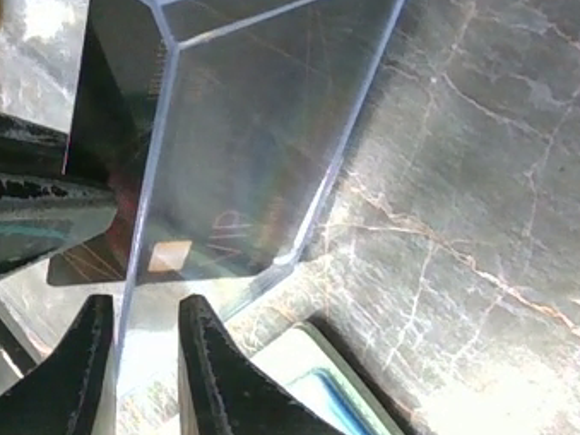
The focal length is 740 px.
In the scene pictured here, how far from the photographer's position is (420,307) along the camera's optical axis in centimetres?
17.1

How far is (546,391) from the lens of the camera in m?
0.159

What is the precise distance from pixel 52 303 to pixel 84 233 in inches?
6.84

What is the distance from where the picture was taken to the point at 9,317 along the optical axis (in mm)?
356

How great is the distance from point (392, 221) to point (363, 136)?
0.020m

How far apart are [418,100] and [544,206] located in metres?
0.030

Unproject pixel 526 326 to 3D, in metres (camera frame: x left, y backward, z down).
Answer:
(-0.045, -0.156, 0.021)

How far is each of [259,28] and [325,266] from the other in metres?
0.078

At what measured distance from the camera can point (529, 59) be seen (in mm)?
133

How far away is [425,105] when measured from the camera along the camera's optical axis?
14.9cm

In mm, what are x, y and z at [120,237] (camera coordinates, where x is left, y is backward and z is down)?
(33, -142, 4)

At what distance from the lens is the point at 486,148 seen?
0.475 ft

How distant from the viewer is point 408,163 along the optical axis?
0.157 meters

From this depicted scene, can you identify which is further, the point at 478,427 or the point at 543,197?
the point at 478,427

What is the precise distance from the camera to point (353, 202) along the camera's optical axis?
0.171 m

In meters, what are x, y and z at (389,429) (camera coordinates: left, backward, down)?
(-0.023, -0.186, 0.051)

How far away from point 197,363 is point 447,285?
76 millimetres

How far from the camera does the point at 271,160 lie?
0.148 metres
